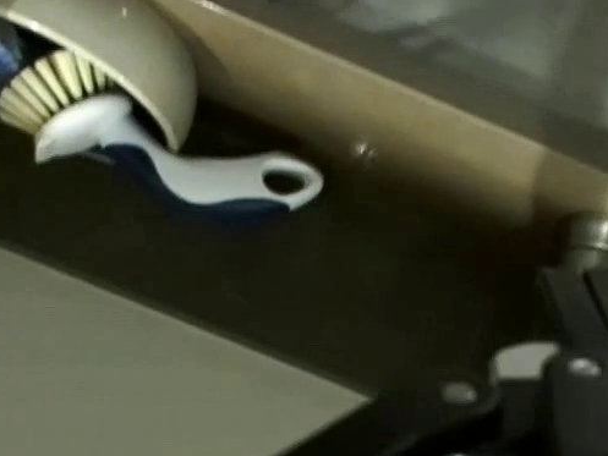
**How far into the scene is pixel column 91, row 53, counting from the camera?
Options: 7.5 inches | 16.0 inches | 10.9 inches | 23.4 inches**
16.0 inches

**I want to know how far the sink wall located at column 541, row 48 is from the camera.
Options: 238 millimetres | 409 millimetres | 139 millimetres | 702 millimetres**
409 millimetres

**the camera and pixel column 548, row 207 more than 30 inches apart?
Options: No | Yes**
No

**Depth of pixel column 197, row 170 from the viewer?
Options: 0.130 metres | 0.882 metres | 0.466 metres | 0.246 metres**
0.466 metres

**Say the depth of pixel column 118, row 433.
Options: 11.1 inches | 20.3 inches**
20.3 inches

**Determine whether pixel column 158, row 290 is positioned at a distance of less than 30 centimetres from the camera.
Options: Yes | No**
No

